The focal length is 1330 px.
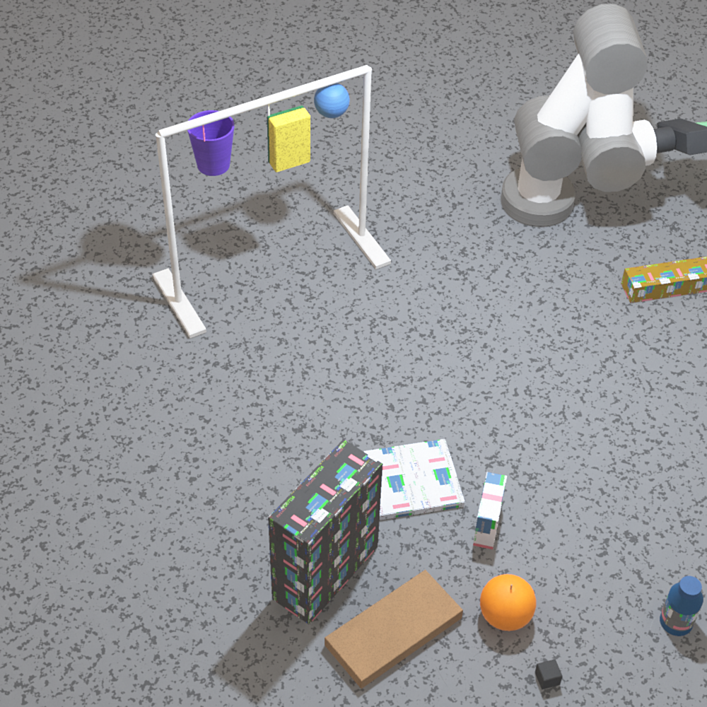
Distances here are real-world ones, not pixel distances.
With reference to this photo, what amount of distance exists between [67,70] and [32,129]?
0.19 metres

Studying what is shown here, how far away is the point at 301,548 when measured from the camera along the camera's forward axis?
5.728ft

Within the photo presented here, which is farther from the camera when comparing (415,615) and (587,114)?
(587,114)

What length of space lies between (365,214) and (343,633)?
0.81 metres

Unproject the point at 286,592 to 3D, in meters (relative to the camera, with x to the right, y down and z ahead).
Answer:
(-0.093, 0.334, 1.862)

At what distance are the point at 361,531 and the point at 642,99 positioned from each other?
1.24 meters

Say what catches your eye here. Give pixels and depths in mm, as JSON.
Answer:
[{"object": "box", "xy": [324, 530], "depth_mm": 1751}]

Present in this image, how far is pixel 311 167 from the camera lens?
2.52 meters

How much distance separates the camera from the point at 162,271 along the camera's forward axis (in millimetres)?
2317

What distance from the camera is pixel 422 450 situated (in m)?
2.07

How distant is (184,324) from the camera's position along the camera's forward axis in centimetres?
223.6

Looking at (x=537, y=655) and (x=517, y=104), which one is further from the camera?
(x=517, y=104)

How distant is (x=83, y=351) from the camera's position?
86.93 inches

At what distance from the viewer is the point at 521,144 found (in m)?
2.34

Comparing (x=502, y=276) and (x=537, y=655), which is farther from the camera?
(x=502, y=276)

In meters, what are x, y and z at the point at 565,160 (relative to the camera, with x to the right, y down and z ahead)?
(0.369, -0.337, 2.323)

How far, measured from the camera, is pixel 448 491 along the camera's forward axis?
2023 mm

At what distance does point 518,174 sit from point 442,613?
3.065 ft
